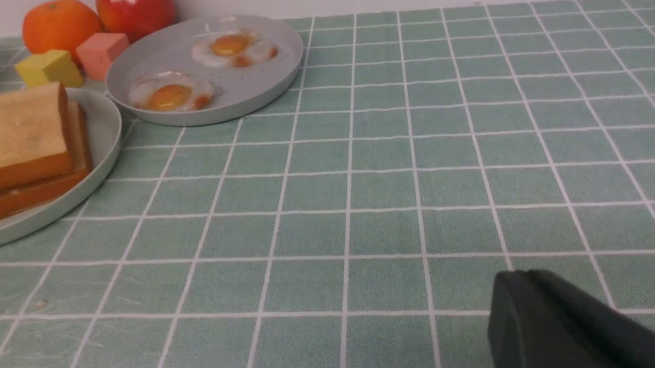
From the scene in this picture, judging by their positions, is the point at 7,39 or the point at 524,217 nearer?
the point at 524,217

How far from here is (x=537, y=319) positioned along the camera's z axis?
8.8cm

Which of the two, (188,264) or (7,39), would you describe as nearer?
(188,264)

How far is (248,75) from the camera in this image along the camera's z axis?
46.2cm

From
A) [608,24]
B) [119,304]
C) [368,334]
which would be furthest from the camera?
[608,24]

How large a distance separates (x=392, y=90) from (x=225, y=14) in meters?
0.250

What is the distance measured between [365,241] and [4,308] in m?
0.225

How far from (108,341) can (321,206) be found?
15.1 cm

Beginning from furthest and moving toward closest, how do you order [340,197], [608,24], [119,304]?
[608,24] → [340,197] → [119,304]

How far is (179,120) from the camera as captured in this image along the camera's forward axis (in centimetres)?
40.9

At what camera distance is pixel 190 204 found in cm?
34.3

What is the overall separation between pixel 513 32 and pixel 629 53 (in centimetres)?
10.6

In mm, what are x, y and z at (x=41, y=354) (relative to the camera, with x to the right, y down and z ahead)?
(-160, 95, 266)

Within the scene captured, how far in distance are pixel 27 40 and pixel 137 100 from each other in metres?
0.161

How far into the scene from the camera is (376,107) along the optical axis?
1.329 ft

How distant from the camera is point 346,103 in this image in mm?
415

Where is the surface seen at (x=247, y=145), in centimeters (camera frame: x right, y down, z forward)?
(-6.5, -3.2, 38.7)

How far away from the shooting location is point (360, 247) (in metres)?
0.295

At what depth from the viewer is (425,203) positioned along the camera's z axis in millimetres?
317

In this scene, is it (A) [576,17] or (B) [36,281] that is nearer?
(B) [36,281]

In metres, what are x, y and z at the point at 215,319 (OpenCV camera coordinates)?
(-0.063, 0.077, 0.269)

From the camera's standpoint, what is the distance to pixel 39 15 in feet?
1.587

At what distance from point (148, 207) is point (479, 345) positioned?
24.1 cm
